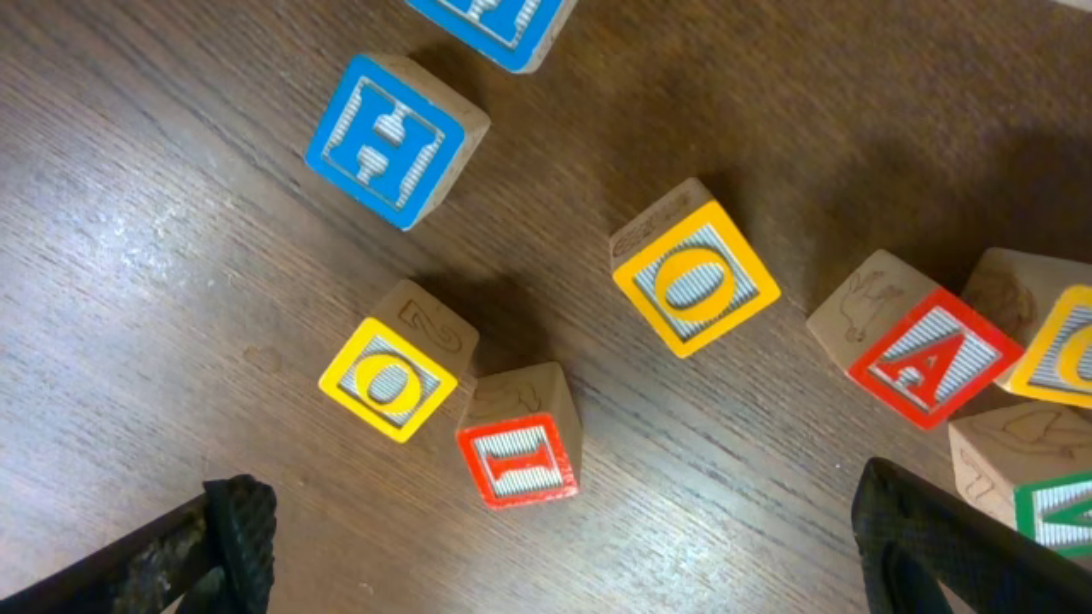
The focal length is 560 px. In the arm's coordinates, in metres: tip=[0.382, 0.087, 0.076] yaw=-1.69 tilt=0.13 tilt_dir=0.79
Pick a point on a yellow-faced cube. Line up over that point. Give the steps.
Yellow-faced cube: at (691, 275)
Where the gripper would land: (572, 317)
Gap right in the image ≈ 0.029 m
Gap up in the image ≈ 0.026 m
Image right, in the arm's axes = (cos(yaw), sin(yaw)) = (cos(-1.69), sin(-1.69)) = (-0.119, -0.993)
Image up, in the arm's axes = (-sin(yaw), cos(yaw)) = (0.993, -0.119)
Move = gap right × image right + gap up × image up = 0.029 × (-0.119, -0.993) + 0.026 × (0.993, -0.119) = (0.022, -0.032) m
New position = tip + move = (0.382, 0.087) + (0.022, -0.032) = (0.404, 0.055) m
Distance to move = √(0.022² + (-0.032)²) = 0.039 m
Lined up already (within 0.02 m)? 0.039 ≥ 0.02, so no
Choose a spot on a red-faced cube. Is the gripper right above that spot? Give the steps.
Red-faced cube: at (521, 434)
Where the gripper would land: (572, 317)
Gap right in the image ≈ -0.012 m
Gap up in the image ≈ -0.024 m
Image right, in the arm's axes = (cos(yaw), sin(yaw)) = (cos(-1.69), sin(-1.69)) = (-0.119, -0.993)
Image up, in the arm's axes = (-sin(yaw), cos(yaw)) = (0.993, -0.119)
Move = gap right × image right + gap up × image up = -0.012 × (-0.119, -0.993) + (-0.024) × (0.993, -0.119) = (-0.022, 0.015) m
New position = tip + move = (0.382, 0.087) + (-0.022, 0.015) = (0.360, 0.102) m
Distance to move = √((-0.022)² + 0.015²) = 0.027 m
Lined up (within 0.02 m)? 0.027 ≥ 0.02, so no
